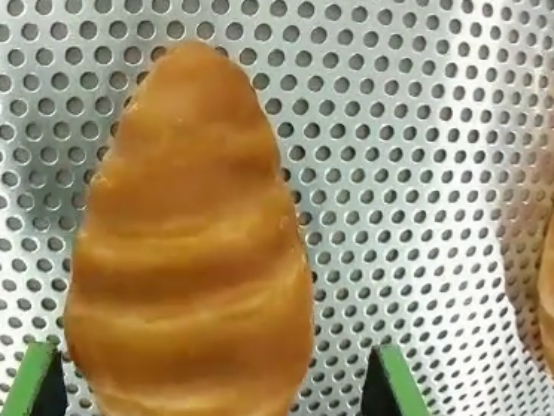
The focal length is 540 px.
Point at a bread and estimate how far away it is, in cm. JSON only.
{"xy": [188, 316], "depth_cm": 12.4}
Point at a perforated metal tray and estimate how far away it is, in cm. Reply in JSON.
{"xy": [429, 11], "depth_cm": 14.7}
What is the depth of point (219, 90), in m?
0.124
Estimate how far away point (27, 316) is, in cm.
16.6
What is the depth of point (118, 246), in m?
0.127
